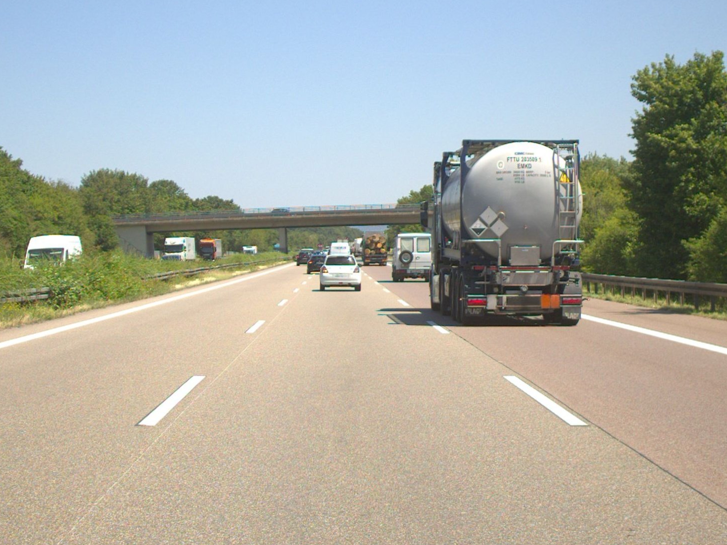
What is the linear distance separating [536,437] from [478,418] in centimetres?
152

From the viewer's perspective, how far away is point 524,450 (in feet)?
43.1

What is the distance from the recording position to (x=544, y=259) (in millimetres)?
34651

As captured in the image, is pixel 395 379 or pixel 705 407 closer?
pixel 705 407

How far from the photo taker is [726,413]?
16131 mm

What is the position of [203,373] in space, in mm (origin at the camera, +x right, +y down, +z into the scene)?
(-1951, 1228, 20890)

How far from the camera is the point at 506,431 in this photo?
1461 centimetres

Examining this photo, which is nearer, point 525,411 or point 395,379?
point 525,411

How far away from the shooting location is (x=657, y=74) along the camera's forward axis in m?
65.1

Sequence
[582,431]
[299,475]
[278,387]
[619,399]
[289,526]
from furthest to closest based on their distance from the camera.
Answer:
[278,387]
[619,399]
[582,431]
[299,475]
[289,526]

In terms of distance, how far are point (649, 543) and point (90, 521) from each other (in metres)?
3.10

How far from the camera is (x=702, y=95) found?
203 feet

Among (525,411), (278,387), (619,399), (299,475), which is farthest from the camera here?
(278,387)

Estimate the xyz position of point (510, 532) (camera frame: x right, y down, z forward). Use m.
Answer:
(0.80, 1.40, 9.32)

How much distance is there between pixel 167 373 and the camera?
20.9 metres

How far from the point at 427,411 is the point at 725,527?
6.94m

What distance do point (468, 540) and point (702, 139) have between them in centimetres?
5366

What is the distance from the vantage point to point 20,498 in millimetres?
10447

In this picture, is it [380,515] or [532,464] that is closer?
[380,515]

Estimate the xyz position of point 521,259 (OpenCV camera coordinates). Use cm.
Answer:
(319, -26, 3469)

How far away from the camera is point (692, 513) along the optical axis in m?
10.1

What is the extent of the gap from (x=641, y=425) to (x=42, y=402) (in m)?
6.04

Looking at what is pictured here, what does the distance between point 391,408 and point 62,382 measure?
16.7 ft
